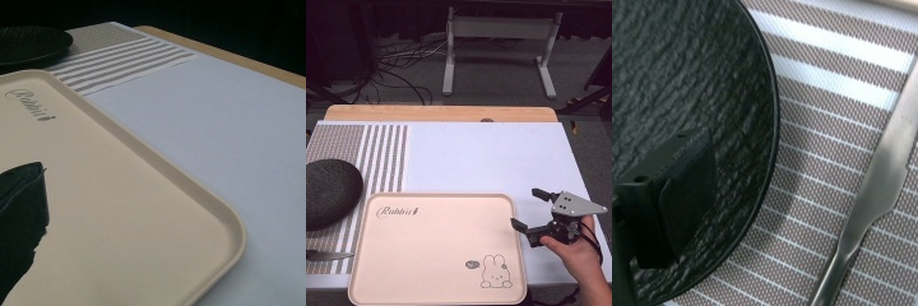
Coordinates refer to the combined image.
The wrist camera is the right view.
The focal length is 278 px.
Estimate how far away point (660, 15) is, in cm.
17.0
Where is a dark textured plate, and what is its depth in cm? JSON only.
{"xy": [631, 96], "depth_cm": 17.6}
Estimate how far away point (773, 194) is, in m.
0.16
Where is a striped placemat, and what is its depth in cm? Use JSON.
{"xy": [822, 109], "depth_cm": 16.0}
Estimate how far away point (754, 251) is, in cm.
16.3
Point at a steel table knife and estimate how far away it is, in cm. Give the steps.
Pixel: (889, 166)
Edges: (869, 169), (902, 184)
Apparent size = √((902 − 869)² + (184 − 169)²) = 36 px
True size ≈ 2.0 cm
Depth = focal length × true size ÷ apparent size = 278 × 2.0 ÷ 36 = 15.4 cm
